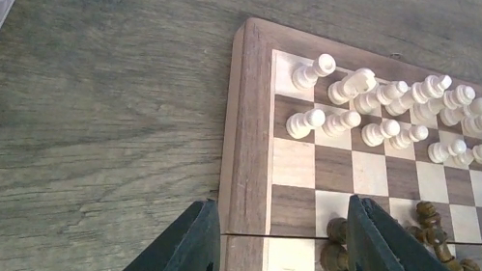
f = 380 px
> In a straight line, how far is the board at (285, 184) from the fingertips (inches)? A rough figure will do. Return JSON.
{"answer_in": 6}
